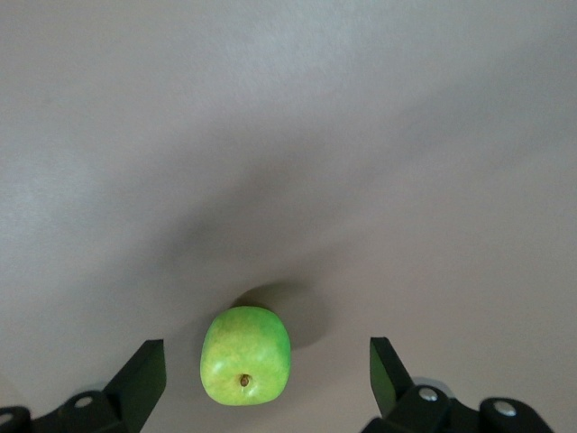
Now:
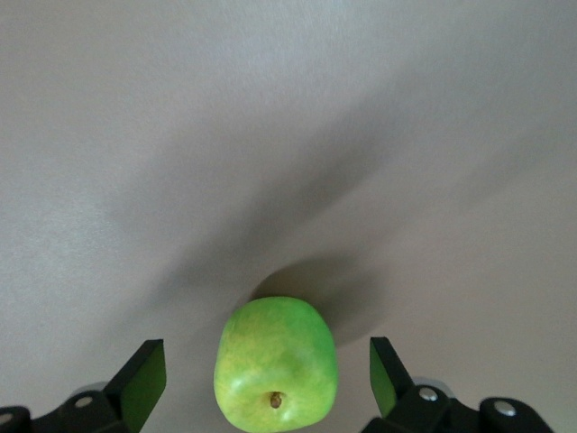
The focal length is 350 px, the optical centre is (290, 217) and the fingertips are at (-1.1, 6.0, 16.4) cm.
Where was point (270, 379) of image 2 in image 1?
[244, 364]
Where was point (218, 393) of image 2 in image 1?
[204, 371]
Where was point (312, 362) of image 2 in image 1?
[275, 356]
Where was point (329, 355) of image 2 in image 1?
[286, 353]
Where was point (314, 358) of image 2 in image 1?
[276, 354]
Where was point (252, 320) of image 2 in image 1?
[236, 322]
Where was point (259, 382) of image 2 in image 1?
[236, 365]
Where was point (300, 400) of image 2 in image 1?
[262, 382]
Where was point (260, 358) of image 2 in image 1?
[239, 349]
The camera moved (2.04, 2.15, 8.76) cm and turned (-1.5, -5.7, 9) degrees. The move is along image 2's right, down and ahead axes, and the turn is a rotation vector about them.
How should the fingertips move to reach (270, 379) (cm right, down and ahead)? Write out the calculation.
Match in image 1: (244, 364)
Lens distortion: small
Corrected for the turn = (244, 364) rotated by (1.5, 5.7, -9) degrees = (302, 355)
Parallax in x = 302 - 270 = 32 px
Pixels from centre = 302 - 290 = 12 px
Depth = (focal length * move right - pixels from centre * move ahead) / parallax = (350 * 2.04 - 12 * 8.76) / 32 = (714 - 105.12) / 32 = 608.88 / 32 = 19.0 cm
Right of the camera = (x - centre x) * depth / focal length = (270 - 290) * 19.0 / 350 = -1.1 cm
Down from the camera = (y - centre y) * depth / focal length = (379 - 217) * 19.0 / 350 = 8.8 cm
Offset = (right, down, depth) - fingertips = (-1.1, 8.8, 19.0) - (-1.1, 6.0, 16.4) = (0.0, 2.8, 2.6) cm
If I closed now, would that point be between the fingertips? no
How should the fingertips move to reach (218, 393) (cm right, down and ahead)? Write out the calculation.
Match in image 1: (204, 371)
Lens distortion: small
Corrected for the turn = (204, 371) rotated by (1.5, 5.7, -9) degrees = (264, 366)
Parallax in x = 264 - 218 = 46 px
Pixels from centre = 264 - 290 = -26 px
Depth = (focal length * move right - pixels from centre * move ahead) / parallax = (350 * 2.04 - (-26) * 8.76) / 46 = (714 - (-227.76)) / 46 = 941.76 / 46 = 20.5 cm
Right of the camera = (x - centre x) * depth / focal length = (218 - 290) * 20.5 / 350 = -4.2 cm
Down from the camera = (y - centre y) * depth / focal length = (393 - 217) * 20.5 / 350 = 10.3 cm
Offset = (right, down, depth) - fingertips = (-4.2, 10.3, 20.5) - (-1.1, 6.0, 16.4) = (-3.1, 4.3, 4.1) cm
If I closed now, would that point be between the fingertips? no
